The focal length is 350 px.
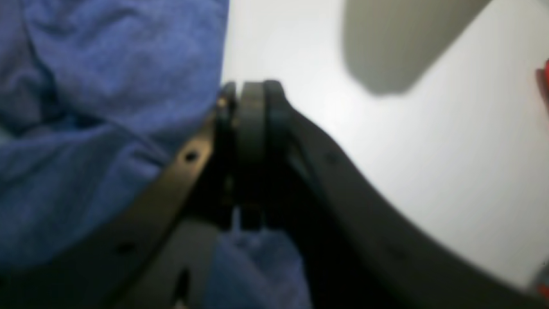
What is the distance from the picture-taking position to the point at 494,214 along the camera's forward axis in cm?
27.1

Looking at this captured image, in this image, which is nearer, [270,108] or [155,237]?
[155,237]

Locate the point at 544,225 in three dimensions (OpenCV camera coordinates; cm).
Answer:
(20.4, 5.3, 28.0)

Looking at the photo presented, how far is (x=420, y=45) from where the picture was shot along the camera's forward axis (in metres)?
0.30

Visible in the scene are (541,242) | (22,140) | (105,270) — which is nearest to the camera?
(105,270)

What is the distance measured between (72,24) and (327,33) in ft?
0.62

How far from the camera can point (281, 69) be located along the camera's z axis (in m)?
0.26

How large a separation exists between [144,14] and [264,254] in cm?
17.8

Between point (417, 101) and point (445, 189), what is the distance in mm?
71

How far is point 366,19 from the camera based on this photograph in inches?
11.64

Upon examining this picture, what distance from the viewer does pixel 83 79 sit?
209 millimetres

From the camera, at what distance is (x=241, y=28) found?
26.0 cm

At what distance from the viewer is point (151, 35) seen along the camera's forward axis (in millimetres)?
230

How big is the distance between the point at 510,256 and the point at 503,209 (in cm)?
3.3

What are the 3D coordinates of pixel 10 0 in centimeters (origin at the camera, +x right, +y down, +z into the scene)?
(-17.6, -10.3, 21.8)

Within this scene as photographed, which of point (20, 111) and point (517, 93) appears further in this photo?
point (517, 93)

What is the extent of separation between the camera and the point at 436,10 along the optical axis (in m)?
0.32

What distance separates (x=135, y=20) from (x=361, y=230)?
22.5cm

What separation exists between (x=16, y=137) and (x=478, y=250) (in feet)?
1.01

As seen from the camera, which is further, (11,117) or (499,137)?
(499,137)

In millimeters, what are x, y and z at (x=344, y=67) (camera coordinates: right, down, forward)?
(54, -69, 274)

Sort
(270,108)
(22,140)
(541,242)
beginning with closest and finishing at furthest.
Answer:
(270,108)
(22,140)
(541,242)

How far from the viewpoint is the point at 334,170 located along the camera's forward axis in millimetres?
77
